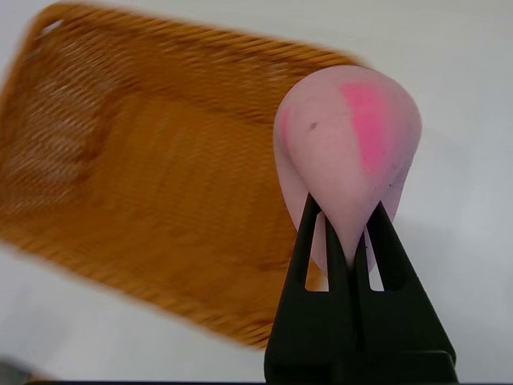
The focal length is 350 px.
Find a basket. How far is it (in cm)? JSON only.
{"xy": [124, 182], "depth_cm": 33.4}
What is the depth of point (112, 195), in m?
0.33
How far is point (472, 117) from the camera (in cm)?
28.6
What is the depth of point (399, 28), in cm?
31.5
